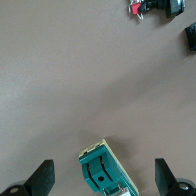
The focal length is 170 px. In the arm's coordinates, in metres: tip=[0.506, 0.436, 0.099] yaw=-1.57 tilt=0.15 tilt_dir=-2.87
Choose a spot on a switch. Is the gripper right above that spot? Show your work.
Switch: at (108, 176)
Going straight down, the gripper lands at: (105, 121)
Gap right in the image ~ 0.003 m
Gap up in the image ~ -0.063 m
Image right, in the arm's axes = (cos(yaw), sin(yaw)) = (cos(-1.57), sin(-1.57)) = (0.001, -1.000)
Image up, in the arm's axes = (-sin(yaw), cos(yaw)) = (1.000, 0.001)
Move = gap right * image right + gap up * image up = 0.003 * (0.001, -1.000) + (-0.063) * (1.000, 0.001) = (-0.063, -0.003) m
New position = tip + move = (0.506, 0.436) + (-0.063, -0.003) = (0.443, 0.433) m
Distance to move = sqrt((-0.063)**2 + (-0.003)**2) = 0.063 m
Lined up (within 0.02 m)? 0.063 >= 0.02, so no
